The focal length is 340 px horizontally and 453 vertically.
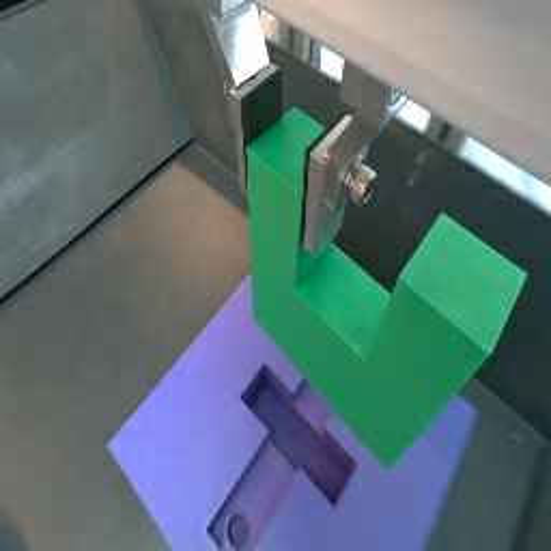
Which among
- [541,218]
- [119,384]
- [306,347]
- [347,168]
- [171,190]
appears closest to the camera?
[347,168]

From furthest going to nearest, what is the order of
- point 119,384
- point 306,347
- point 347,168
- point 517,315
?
point 119,384 → point 517,315 → point 306,347 → point 347,168

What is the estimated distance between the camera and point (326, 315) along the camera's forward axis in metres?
0.155

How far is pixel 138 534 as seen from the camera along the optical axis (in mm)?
300

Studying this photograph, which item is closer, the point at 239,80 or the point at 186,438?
the point at 239,80

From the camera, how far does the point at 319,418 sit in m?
0.314

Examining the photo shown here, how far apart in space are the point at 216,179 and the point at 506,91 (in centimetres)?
46.4

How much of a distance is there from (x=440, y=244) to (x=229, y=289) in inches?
12.63

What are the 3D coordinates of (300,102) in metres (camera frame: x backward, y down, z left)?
(-0.385, -0.149, -0.035)

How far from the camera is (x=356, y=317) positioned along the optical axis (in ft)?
0.508

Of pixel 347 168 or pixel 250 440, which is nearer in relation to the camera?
pixel 347 168

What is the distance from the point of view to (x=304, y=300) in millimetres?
158

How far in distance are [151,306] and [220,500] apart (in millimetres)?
202

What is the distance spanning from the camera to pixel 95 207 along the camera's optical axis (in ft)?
1.491

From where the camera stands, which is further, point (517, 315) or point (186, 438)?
point (517, 315)

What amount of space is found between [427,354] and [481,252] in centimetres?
3.2

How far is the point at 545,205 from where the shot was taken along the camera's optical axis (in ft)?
0.886

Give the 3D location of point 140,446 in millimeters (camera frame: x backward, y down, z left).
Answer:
(-281, 109, 108)

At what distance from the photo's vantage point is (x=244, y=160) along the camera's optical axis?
0.465ft

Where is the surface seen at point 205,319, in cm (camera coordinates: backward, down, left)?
(-39.6, 3.9, 7.5)

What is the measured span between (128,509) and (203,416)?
10.2 centimetres

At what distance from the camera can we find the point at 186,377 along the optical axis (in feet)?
1.014

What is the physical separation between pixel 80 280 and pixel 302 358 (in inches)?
13.63
